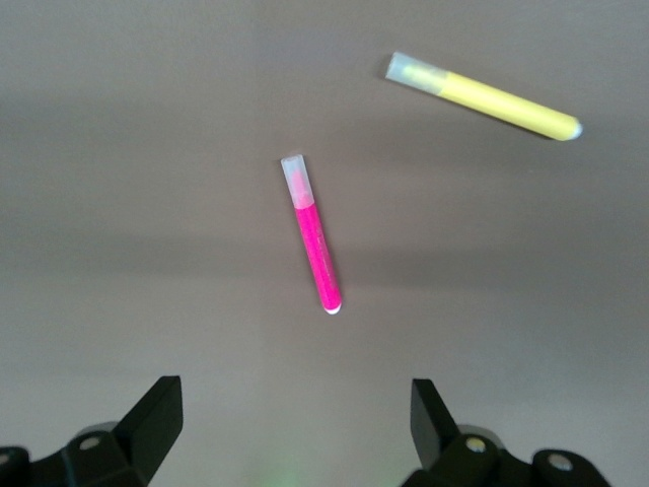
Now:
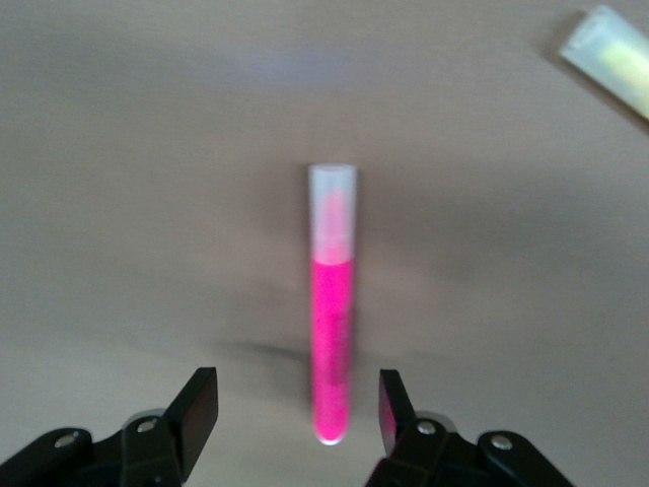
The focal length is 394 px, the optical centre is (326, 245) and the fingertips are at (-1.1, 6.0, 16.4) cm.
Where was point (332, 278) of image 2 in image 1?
[306, 215]
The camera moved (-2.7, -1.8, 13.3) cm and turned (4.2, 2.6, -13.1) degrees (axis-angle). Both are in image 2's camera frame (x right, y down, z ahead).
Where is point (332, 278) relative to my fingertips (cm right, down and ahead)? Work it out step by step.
Same point in image 1: (306, 215)
Lens distortion: small
With the camera's turn undone = (306, 215) rotated by (-4.2, -2.6, 13.1) degrees = (292, 238)
Parallax in x = 292 − 332 = -40 px
Pixels from centre = 292 − 326 = -34 px
Depth = (focal length × move right − pixels from centre × move ahead) ÷ parallax = (394 × (-2.7) − (-34) × 13.3) ÷ (-40) = (-1063.8 − (-452.2)) ÷ (-40) = -611.6 ÷ (-40) = 15.3 cm
Right of the camera = (x − centre x) × depth ÷ focal length = (332 − 326) × 15.3 ÷ 394 = 0.2 cm
Down from the camera = (y − centre y) × depth ÷ focal length = (278 − 245) × 15.3 ÷ 394 = 1.3 cm
From the fingertips = (right, down, depth) − fingertips = (0.2, 1.3, 15.3) − (-1.1, 6.0, 16.4) = (1.3, -4.7, -1.1) cm
If I closed now, would that point be between the fingertips? no
